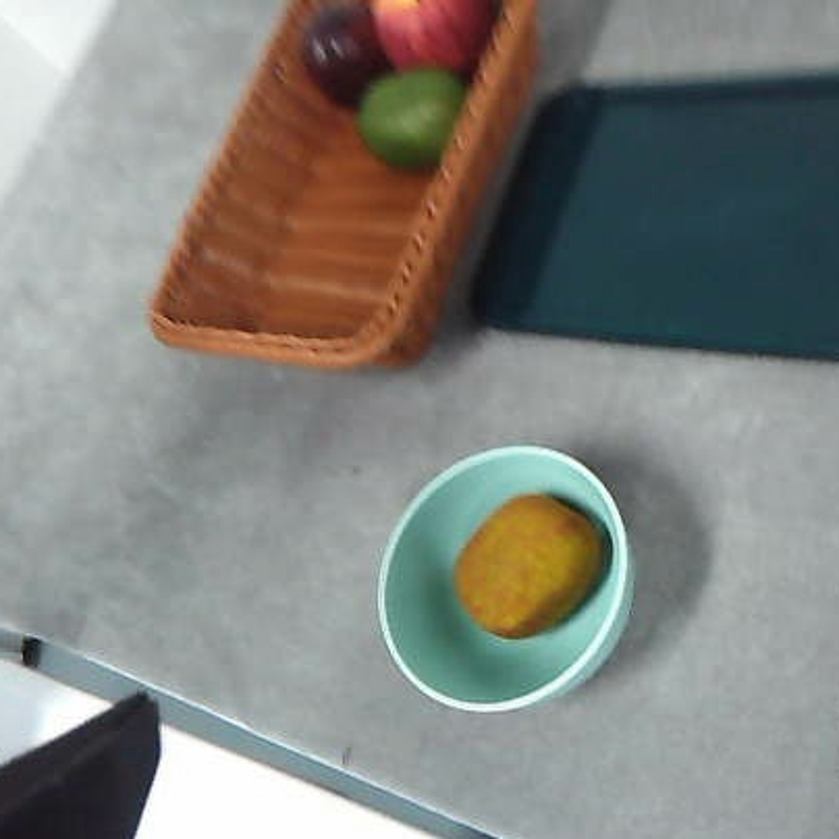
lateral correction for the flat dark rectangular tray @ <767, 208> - right
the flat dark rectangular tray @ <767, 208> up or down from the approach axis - up
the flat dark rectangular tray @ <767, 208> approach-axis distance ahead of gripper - 39.0cm
